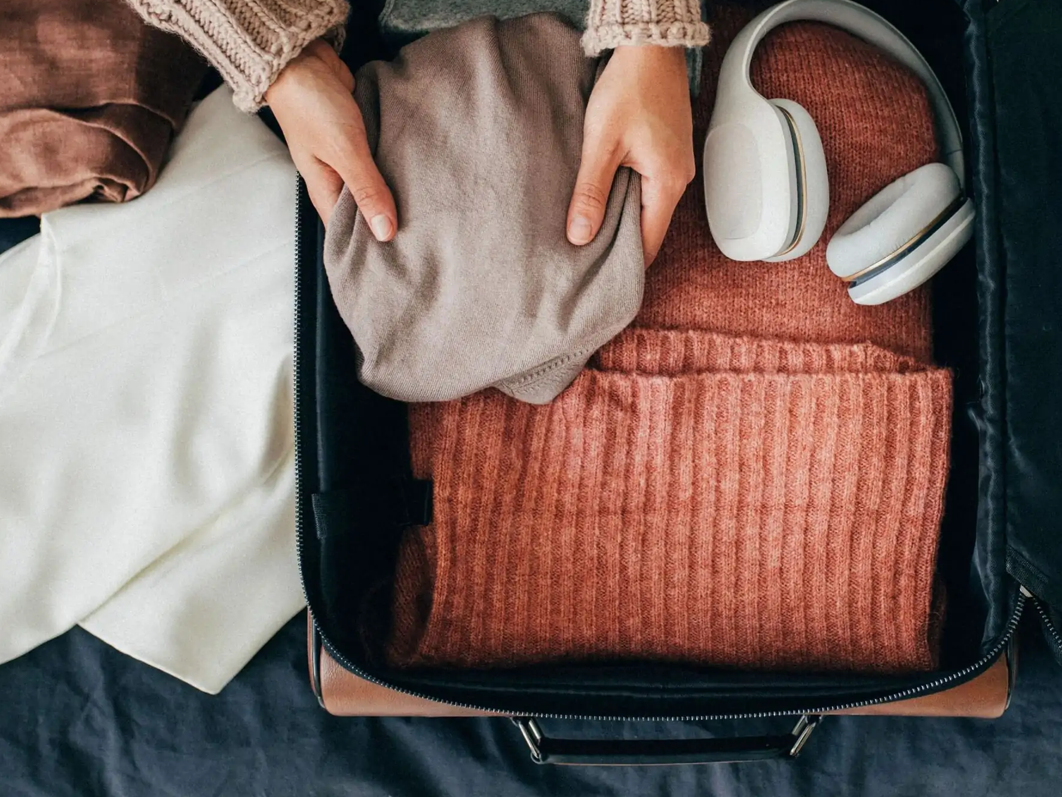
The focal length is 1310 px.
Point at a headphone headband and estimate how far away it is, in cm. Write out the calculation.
Location: (860, 31)
Edges: (751, 20), (954, 106)
Apparent size = sqrt((954 - 751)**2 + (106 - 20)**2) = 220 px
Actual size ~ 12.0 cm
Depth = focal length * actual size / apparent size = 1310 * 12.0 / 220 = 71.5 cm
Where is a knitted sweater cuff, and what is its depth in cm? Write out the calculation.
Location: (256, 18)
Edges: (174, 24), (346, 13)
Apparent size = sqrt((346 - 174)**2 + (24 - 13)**2) = 172 px
Actual size ~ 7.9 cm
Depth = focal length * actual size / apparent size = 1310 * 7.9 / 172 = 60.2 cm
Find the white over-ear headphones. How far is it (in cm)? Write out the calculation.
Location: (798, 185)
Edges: (722, 67), (934, 272)
Apparent size = sqrt((934 - 722)**2 + (272 - 67)**2) = 295 px
Actual size ~ 14.6 cm
Depth = focal length * actual size / apparent size = 1310 * 14.6 / 295 = 64.8 cm
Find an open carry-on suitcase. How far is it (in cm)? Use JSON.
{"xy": [1040, 329], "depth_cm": 65.5}
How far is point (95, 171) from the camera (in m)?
0.71
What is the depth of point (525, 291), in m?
0.62
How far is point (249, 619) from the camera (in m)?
0.75
